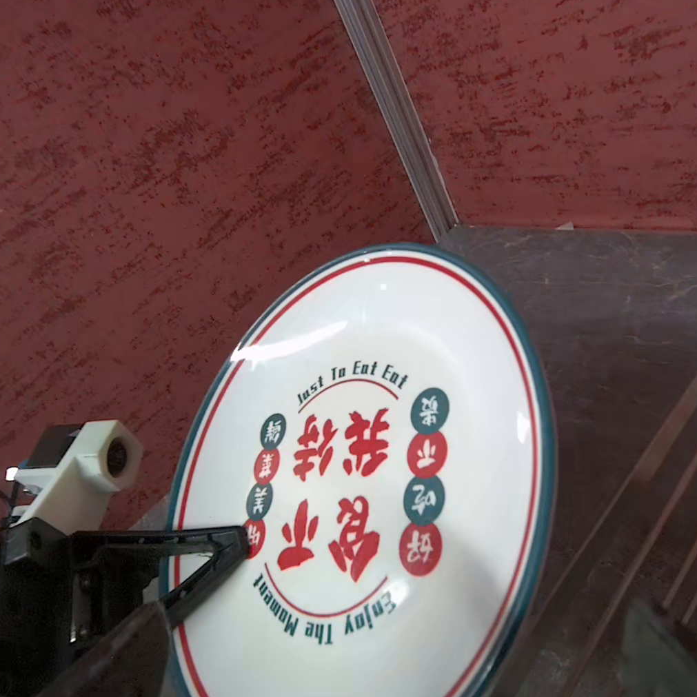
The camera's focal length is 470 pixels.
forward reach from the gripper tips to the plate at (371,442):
104 millimeters
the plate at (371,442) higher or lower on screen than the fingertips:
higher
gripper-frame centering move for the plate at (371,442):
left by 5 millimeters, then down by 30 millimeters
